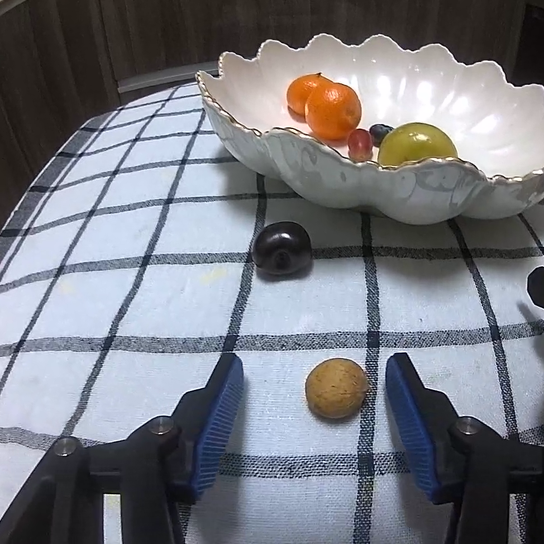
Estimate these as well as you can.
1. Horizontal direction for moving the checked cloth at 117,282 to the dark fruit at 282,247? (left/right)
Right
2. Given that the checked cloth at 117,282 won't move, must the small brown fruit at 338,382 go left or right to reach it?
Left
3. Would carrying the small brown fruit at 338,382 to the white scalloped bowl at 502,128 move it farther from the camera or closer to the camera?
Farther
